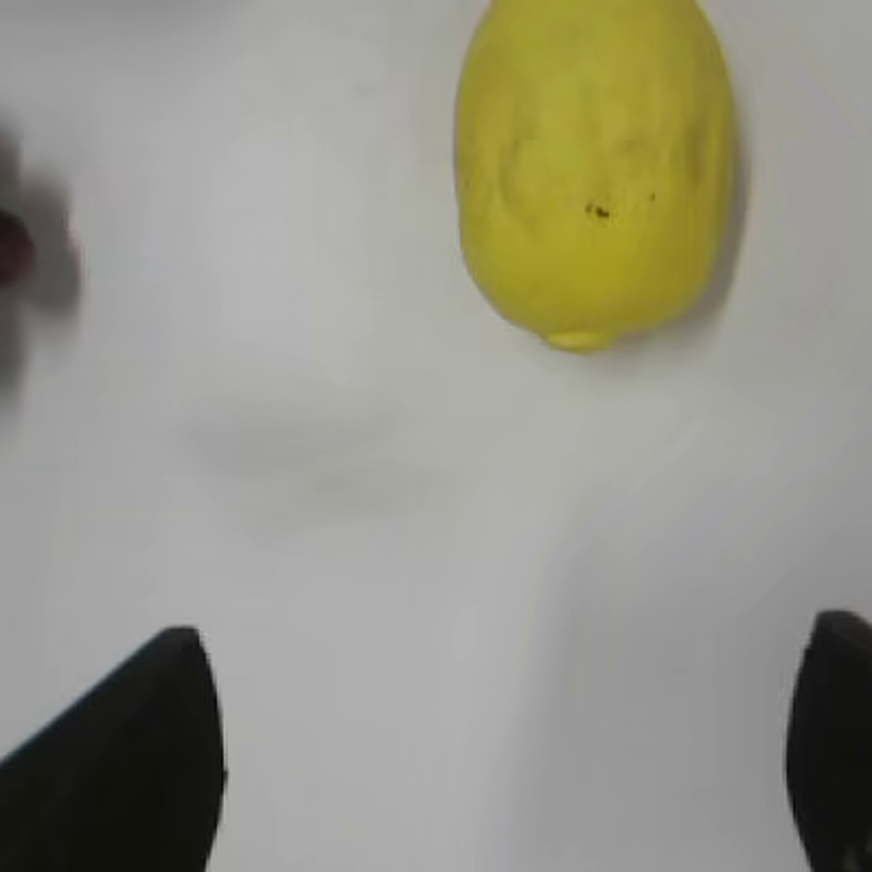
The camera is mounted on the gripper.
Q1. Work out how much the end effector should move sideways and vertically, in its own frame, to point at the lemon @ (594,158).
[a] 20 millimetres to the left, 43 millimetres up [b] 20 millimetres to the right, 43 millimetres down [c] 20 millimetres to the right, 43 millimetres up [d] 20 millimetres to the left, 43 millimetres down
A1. [c] 20 millimetres to the right, 43 millimetres up

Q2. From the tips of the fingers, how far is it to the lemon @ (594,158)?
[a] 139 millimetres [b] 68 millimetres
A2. [a] 139 millimetres

